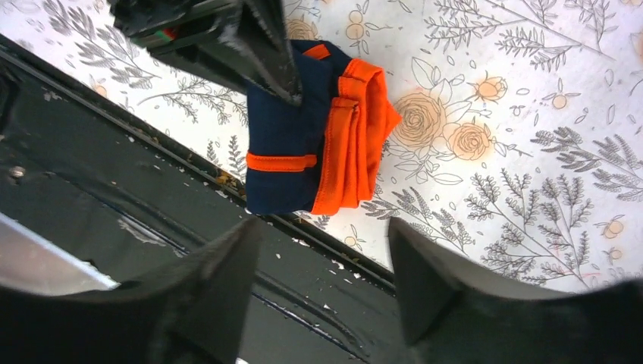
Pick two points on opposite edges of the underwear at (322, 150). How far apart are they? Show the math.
Actual size ≈ 12.1 cm
Edge pixels: (321, 214), (325, 42)
Size in the image = √((325 - 321)² + (214 - 42)²) = 172 px
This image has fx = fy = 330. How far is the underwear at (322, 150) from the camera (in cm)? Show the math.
Depth = focal length × actual size / size in the image = 330 × 12.1 / 172 = 23.2 cm
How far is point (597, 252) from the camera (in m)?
0.24
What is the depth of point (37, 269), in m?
0.29
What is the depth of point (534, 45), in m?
0.22
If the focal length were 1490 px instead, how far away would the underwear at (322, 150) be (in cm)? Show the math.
Depth = focal length × actual size / size in the image = 1490 × 12.1 / 172 = 104.8 cm
